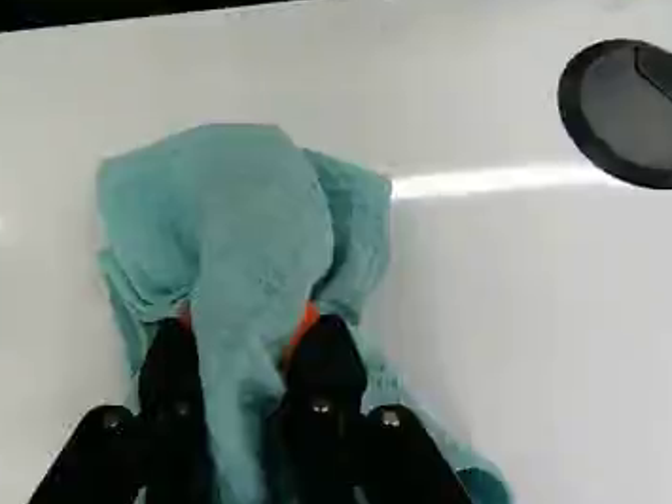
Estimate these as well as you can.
Estimate depth: the spot at pixel (555, 194). [cm]

about 25.8 cm

Looking at this photo, what's the depth of the round black cap seen at (638, 112) (cm)?

about 27.4 cm

how far past the spot at pixel (226, 370) is the spot at pixel (644, 84), depth-wise
[cm]

about 16.5 cm

